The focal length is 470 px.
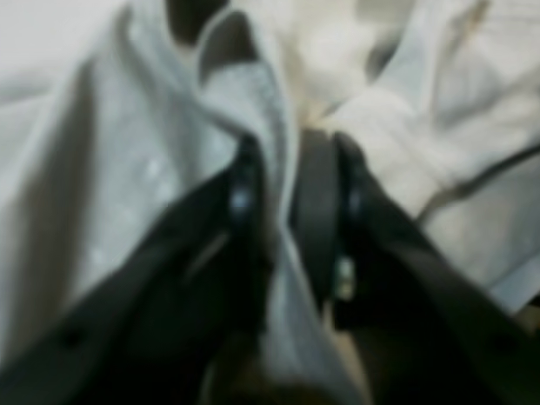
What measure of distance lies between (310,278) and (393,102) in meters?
0.11

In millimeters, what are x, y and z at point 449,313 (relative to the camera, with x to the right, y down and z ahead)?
(26, 16, 67)

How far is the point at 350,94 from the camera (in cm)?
18.6

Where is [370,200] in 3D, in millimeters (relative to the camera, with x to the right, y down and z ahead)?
(20, 0, 95)

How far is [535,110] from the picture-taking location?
22.0 cm

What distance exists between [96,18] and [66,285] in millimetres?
87

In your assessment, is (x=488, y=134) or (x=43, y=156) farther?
(x=488, y=134)

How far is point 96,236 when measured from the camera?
14.7 cm

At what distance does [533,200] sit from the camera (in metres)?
0.23

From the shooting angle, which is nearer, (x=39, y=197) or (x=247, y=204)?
(x=247, y=204)

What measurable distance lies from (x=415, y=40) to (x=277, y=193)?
117 mm

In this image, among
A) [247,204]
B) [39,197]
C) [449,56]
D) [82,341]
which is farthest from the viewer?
[449,56]

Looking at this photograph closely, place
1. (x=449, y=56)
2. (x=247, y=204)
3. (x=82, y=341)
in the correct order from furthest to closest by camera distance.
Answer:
(x=449, y=56)
(x=247, y=204)
(x=82, y=341)

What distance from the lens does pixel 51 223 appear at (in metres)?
0.14

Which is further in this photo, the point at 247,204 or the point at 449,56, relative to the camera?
the point at 449,56

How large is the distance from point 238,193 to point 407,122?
4.27 inches

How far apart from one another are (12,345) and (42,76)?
0.08 m

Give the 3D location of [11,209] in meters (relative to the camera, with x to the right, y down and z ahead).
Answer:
(-0.074, 0.002, 0.138)

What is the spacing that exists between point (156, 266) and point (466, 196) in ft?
0.58

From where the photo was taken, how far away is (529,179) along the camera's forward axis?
23.1 cm

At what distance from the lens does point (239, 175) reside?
0.10m

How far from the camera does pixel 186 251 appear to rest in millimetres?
83

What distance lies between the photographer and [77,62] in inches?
5.84
